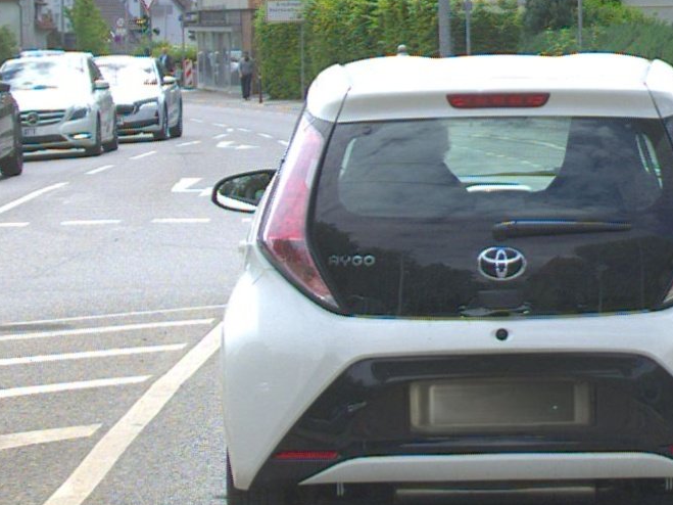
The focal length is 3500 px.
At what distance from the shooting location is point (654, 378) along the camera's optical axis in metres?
9.42

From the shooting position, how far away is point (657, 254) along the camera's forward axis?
944 cm

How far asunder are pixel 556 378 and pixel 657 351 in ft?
0.94

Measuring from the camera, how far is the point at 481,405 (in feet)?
31.0

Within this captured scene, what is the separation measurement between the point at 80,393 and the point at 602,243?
5.86m

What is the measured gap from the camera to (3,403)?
14.5 metres

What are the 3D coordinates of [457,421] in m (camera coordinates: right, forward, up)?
(0.33, 9.53, -0.46)

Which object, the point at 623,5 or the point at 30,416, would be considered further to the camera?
the point at 623,5

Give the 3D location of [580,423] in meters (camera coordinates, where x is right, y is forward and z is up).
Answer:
(0.67, 9.56, -0.46)

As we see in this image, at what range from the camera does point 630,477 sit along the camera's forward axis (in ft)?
31.0

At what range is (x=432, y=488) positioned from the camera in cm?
939

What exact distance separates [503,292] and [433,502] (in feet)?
1.94

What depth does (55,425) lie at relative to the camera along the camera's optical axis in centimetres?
1364

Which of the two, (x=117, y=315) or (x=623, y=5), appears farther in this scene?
(x=623, y=5)

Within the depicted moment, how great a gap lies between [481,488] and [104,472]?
10.6ft

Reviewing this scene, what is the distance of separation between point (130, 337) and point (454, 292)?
891 centimetres

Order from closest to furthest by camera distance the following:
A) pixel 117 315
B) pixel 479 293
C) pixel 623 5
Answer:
pixel 479 293, pixel 117 315, pixel 623 5

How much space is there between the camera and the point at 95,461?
12712 mm

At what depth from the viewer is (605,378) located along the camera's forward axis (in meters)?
9.42

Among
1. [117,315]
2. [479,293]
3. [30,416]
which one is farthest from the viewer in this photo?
[117,315]

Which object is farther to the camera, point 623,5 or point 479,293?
point 623,5

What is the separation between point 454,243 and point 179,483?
2901mm

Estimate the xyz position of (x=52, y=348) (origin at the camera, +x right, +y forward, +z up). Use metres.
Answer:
(-1.42, 17.63, -0.47)
